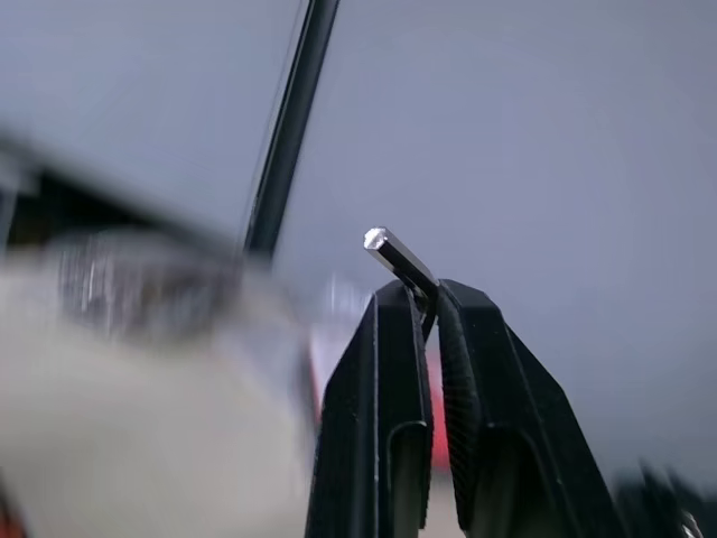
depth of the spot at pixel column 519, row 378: 66 mm
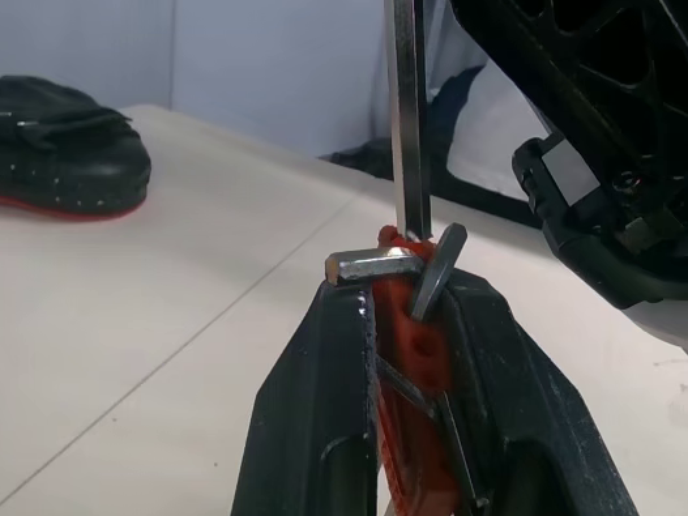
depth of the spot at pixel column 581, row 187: 102 mm
